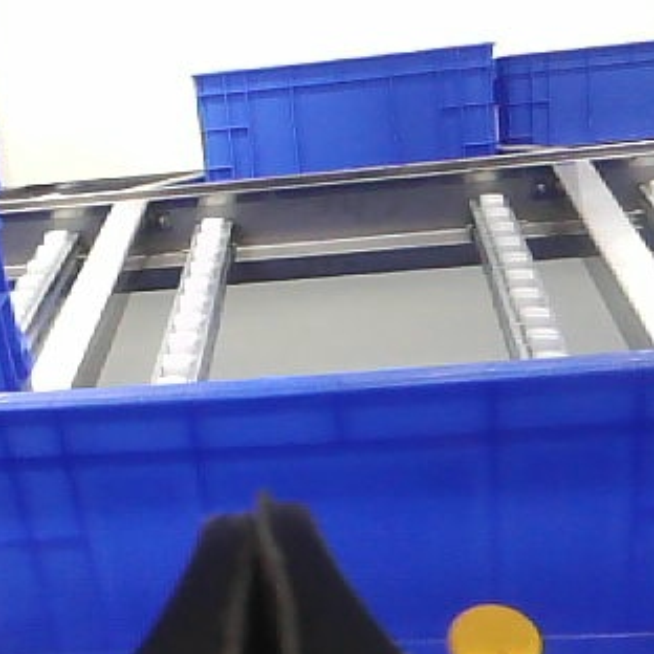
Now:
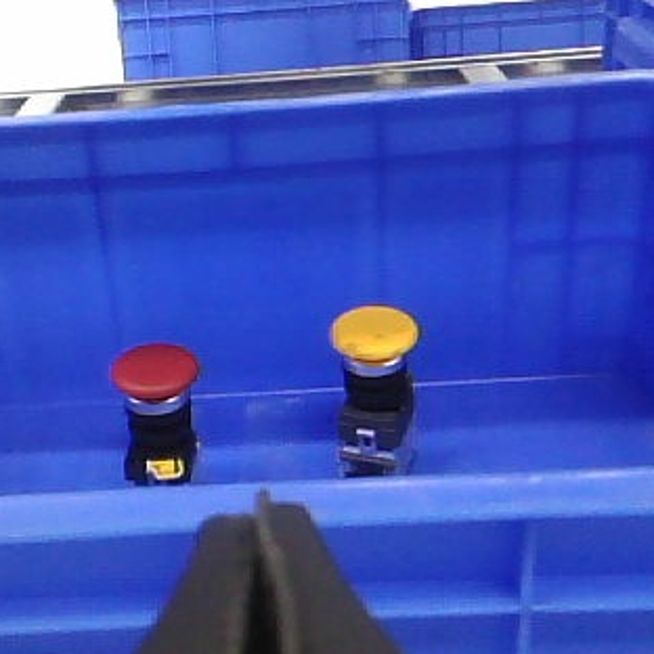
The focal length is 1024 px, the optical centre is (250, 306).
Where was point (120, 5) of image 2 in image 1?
[198, 80]
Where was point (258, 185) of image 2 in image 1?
[365, 455]
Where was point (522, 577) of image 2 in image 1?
out of view
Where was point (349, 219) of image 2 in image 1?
[460, 486]
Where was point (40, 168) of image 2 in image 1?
[141, 441]
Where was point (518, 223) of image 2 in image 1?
[642, 490]
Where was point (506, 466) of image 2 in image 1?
out of view
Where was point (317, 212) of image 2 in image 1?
[426, 480]
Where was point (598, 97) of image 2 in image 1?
out of view
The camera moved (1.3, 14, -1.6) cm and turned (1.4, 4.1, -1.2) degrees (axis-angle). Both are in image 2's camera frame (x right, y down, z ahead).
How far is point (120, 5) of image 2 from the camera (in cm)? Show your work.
Match in image 1: (198, 80)
Lens distortion: small
Without the rotation = (198, 80) rotated by (-1.4, -4.1, 1.2) degrees = (129, 103)
Parallax in y = 103 - 5 = 98 px
Pixels from centre = 103 - 306 = -203 px
Depth = (focal length × move down - pixels from centre × move ahead) / parallax = (1024 × 14 - (-203) × (-1.6)) / 98 = (14336 - 324.8) / 98 = 14011.2 / 98 = 143.0 cm
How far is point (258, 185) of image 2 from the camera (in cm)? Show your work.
Match in image 1: (365, 455)
Lens distortion: small
Without the rotation = (365, 455) rotated by (-1.4, -4.1, 1.2) degrees = (288, 481)
Parallax in y = 481 - 185 = 296 px
Pixels from centre = 481 - 306 = 175 px
Depth = (focal length × move down - pixels from centre × move ahead) / parallax = (1024 × 14 - 175 × (-1.6)) / 296 = (14336 - (-280)) / 296 = 14616 / 296 = 49.4 cm
